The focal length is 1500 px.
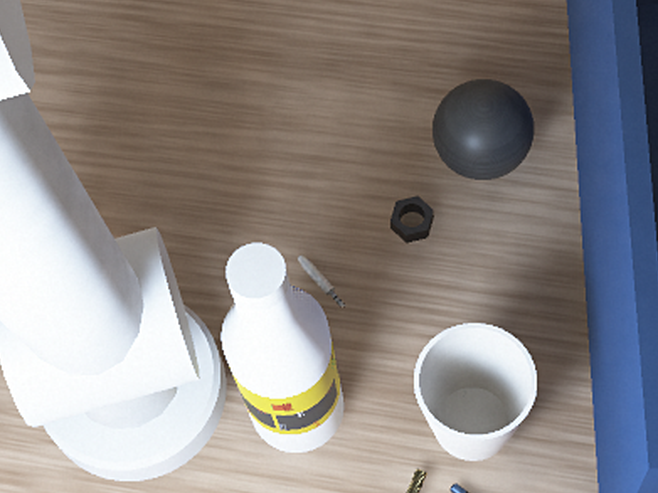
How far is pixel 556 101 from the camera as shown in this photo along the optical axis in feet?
3.381

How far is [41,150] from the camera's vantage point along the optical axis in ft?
1.887

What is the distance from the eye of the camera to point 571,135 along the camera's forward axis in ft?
3.345

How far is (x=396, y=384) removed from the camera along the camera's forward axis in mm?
959

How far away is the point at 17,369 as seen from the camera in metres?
0.809

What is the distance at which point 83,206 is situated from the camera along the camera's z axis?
2.139 feet

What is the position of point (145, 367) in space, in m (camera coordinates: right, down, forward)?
(-0.101, 0.067, 0.821)

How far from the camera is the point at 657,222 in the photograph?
3.238ft

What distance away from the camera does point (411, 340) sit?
0.970m

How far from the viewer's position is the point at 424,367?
88.3cm
